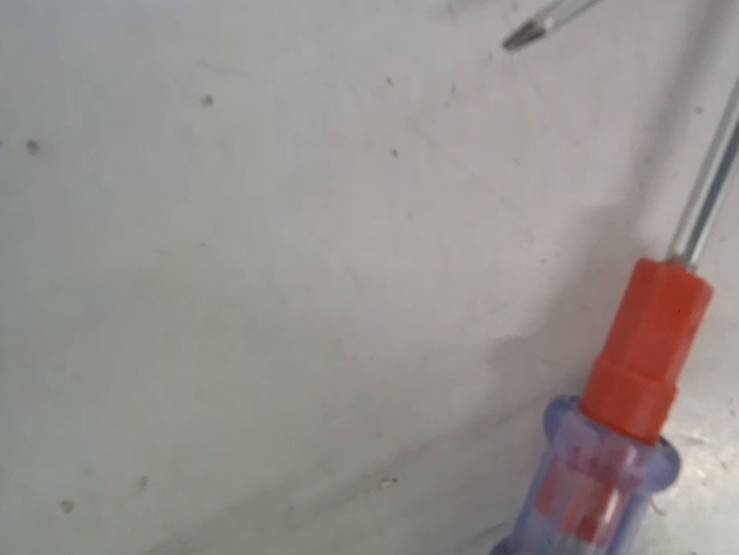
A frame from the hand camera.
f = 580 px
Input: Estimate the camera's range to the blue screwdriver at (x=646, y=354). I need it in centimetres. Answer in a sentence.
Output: The z-distance from the camera to the blue screwdriver at (x=646, y=354) is 6.9 centimetres.
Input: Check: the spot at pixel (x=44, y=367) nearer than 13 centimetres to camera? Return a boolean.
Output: True
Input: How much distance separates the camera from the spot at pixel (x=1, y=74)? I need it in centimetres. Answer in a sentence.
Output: The camera sees the spot at pixel (x=1, y=74) at a depth of 8.6 centimetres.
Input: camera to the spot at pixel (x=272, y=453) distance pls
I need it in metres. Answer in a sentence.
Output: From the viewpoint of this photo, the spot at pixel (x=272, y=453) is 0.088 metres away.
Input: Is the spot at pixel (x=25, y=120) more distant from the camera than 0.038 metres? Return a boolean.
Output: True
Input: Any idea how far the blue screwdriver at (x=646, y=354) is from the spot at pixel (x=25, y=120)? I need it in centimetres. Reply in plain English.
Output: Straight-line distance, the blue screwdriver at (x=646, y=354) to the spot at pixel (x=25, y=120): 8.4 centimetres.
